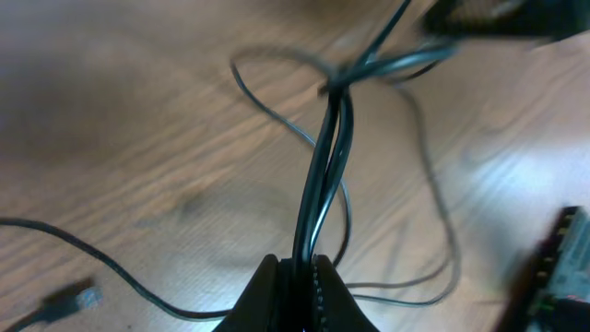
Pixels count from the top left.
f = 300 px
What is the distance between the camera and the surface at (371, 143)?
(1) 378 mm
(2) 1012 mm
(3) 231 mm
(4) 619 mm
(1) 378 mm
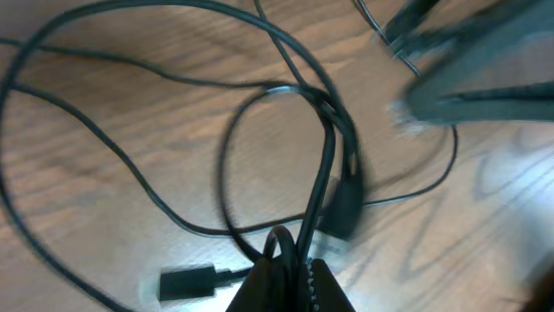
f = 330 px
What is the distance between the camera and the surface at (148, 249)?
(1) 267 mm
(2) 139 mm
(1) 267 mm
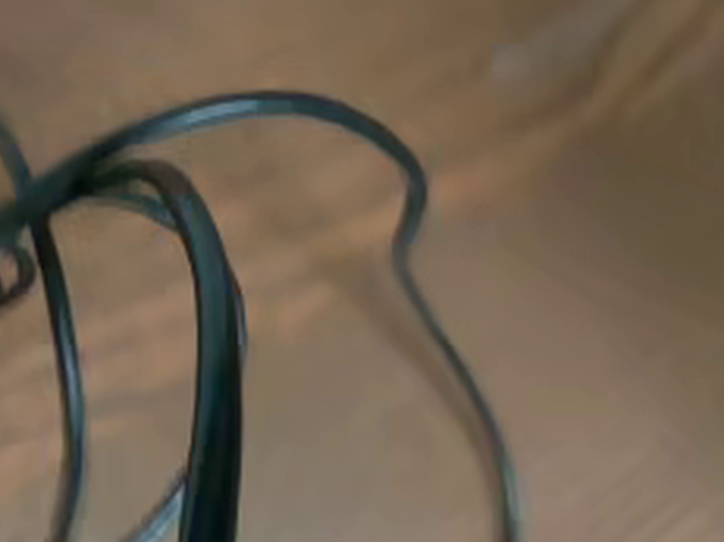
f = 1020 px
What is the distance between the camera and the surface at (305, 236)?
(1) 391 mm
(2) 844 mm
(1) 391 mm
